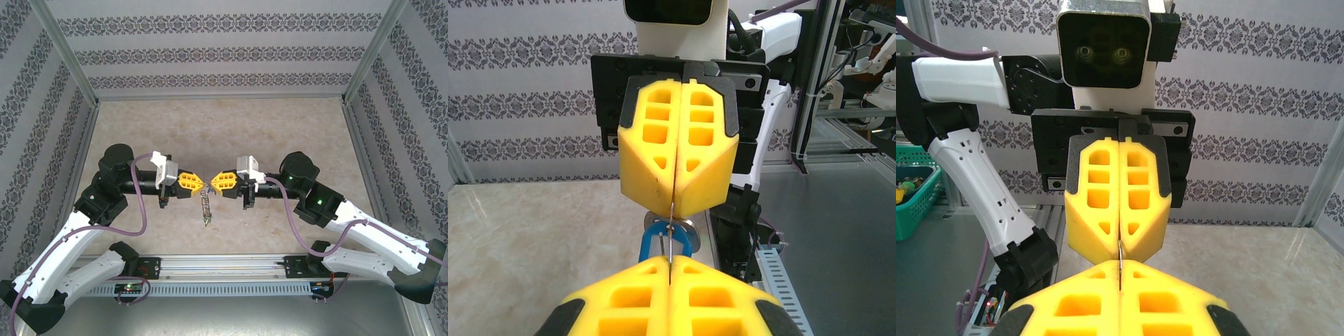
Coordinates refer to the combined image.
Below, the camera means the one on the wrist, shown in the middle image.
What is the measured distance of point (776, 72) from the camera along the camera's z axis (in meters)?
0.455

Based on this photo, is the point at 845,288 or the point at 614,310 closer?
the point at 614,310

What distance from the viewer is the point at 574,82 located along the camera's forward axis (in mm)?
713

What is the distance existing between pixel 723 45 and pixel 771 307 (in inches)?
5.29

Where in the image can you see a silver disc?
[686,224]

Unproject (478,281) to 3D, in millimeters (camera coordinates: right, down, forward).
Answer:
(-358, 210, 516)

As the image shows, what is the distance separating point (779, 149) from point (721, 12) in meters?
0.735

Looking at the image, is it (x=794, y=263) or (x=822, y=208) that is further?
(x=822, y=208)

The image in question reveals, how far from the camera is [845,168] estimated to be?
0.788m

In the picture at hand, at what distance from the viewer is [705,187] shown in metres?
0.108

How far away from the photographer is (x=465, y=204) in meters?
0.719

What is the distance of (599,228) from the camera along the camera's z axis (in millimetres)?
624

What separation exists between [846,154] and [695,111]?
2.986 ft

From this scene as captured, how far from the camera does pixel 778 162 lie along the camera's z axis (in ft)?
2.678

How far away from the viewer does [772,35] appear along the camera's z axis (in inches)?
13.98

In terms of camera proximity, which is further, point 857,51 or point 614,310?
point 857,51

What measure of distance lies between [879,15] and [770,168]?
1.411ft

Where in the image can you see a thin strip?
[670,227]

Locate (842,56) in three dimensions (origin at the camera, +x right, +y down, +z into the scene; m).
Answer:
(0.425, -0.275, 0.658)
